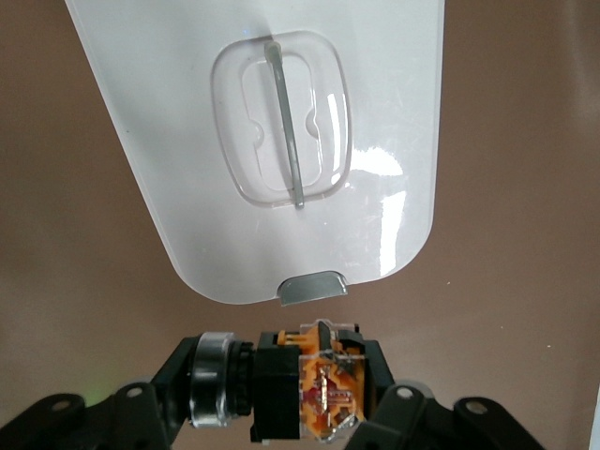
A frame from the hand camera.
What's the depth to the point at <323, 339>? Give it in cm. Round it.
14 cm.

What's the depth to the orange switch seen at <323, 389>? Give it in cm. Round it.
13 cm.

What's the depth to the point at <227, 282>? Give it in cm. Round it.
33 cm.

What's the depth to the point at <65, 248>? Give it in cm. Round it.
46 cm.

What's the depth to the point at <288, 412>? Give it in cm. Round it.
13 cm.

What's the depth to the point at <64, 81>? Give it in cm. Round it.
37 cm.

